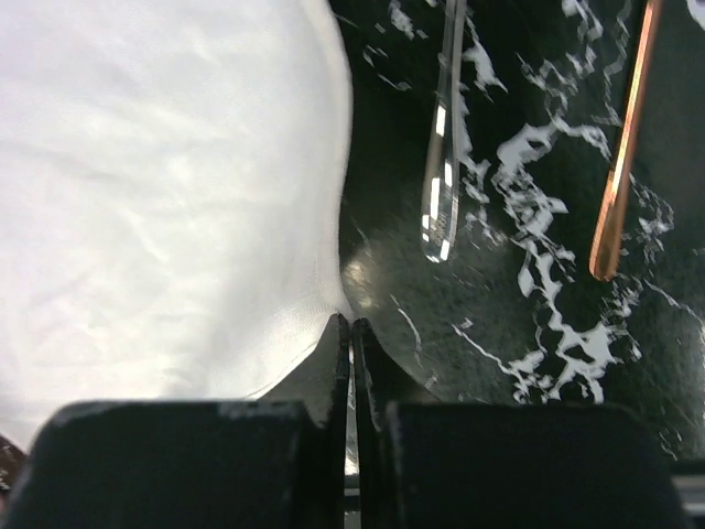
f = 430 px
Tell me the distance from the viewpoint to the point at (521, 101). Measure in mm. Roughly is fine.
I'd say 181 mm.
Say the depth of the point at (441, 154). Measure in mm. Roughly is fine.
It's roughly 199 mm from the lens.
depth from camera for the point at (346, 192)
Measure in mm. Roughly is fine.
Estimated at 218 mm.
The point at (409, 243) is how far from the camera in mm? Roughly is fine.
It's about 224 mm away.
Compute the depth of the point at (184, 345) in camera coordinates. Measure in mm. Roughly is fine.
The camera is 300 mm from the point at (184, 345).
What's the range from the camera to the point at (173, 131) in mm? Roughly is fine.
Depth: 222 mm.
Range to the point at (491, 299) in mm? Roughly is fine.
230 mm, roughly.
